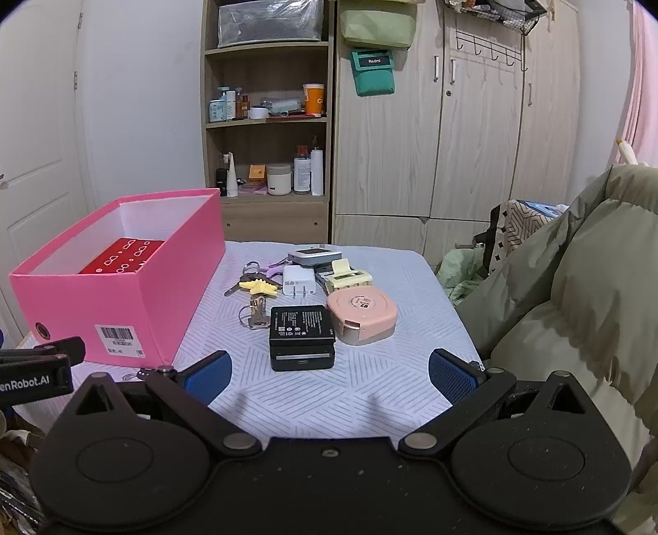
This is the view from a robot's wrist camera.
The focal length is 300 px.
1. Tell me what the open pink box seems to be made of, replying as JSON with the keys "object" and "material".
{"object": "open pink box", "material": "cardboard"}
2. Which is nearer in depth, point <157, 77> or the table at <370, 395>? Answer in a sentence.
Between point <157, 77> and the table at <370, 395>, the one that comes first in depth is the table at <370, 395>.
3. Is point <574, 365> nearer the camera than point <546, 252> is?
yep
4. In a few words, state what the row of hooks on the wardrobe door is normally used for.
Hanging up clothes or bags
5. I'd like to know the distance between the table at <370, 395> and the point at <301, 336>. Answer in a sentence.
A straight line from the table at <370, 395> to the point at <301, 336> would be 3.4 inches long.
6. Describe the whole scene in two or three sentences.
A table with a pale patterned cover holds an open pink box and a cluster of small items, including keys, a white plug-like cube and a black box-shaped object. Behind it are a shelf of bottles and containers and a light wood-grain wardrobe, with a puffy grey-green seat on the right. Black gripper parts with blue pads fill the bottom of the view.
7. Who's closer to the camera, point <504, 291> or the point at <301, 336>? Answer in a sentence.
Between point <504, 291> and the point at <301, 336>, the one that comes first in depth is the point at <301, 336>.
